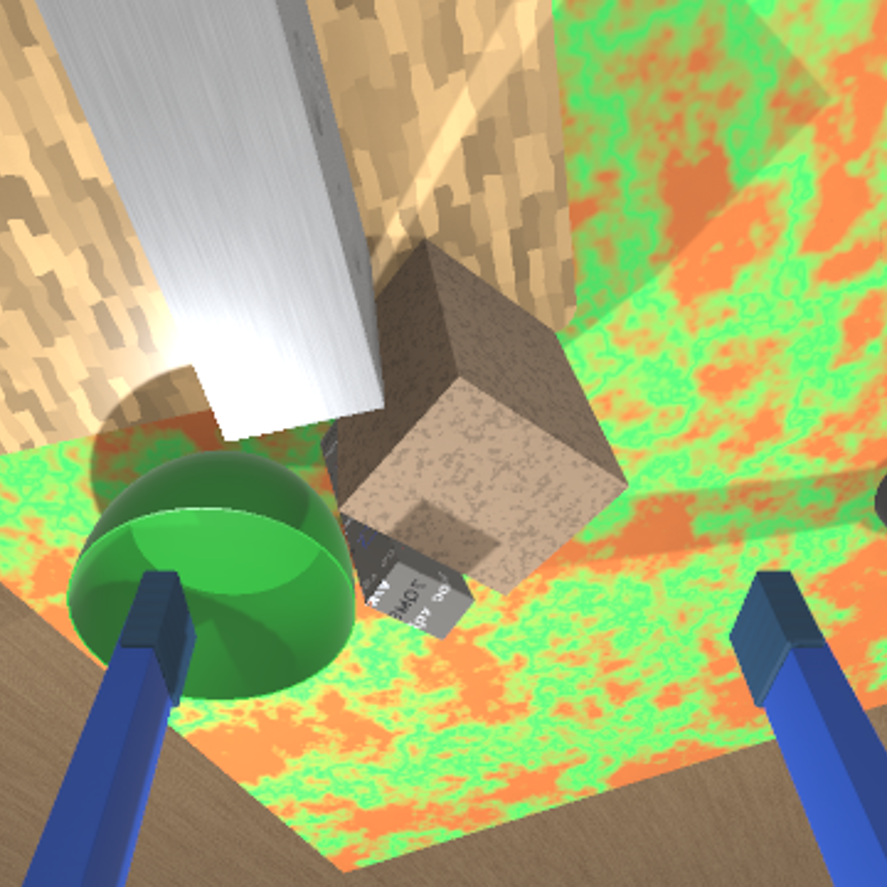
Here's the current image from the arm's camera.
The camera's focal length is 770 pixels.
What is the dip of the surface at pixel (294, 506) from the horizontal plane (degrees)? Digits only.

85

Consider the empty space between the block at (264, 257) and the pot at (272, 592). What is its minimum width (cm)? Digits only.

9.6

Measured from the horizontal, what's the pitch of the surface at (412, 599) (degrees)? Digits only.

14

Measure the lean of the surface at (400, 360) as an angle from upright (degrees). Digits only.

0

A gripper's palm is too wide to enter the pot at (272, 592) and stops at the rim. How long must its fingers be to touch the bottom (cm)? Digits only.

7.7

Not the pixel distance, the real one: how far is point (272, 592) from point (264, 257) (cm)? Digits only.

35.1

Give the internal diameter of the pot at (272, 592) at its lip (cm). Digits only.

16.8

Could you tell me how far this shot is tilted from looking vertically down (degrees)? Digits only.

37

